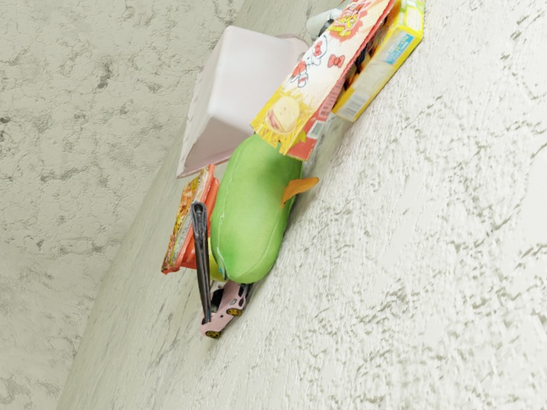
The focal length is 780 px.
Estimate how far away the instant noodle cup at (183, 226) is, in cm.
119.5
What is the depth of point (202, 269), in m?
0.940
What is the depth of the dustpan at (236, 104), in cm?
124.5
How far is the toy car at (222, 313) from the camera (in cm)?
98.8
